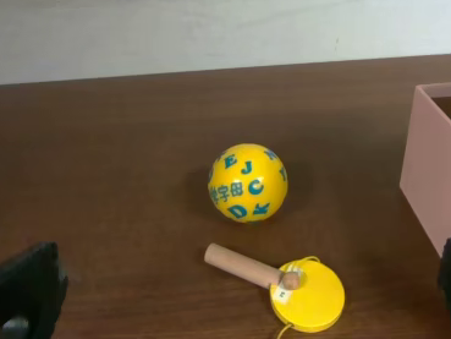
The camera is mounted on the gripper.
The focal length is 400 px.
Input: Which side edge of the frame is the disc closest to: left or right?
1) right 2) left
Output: 1)
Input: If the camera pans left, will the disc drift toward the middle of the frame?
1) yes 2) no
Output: 2)
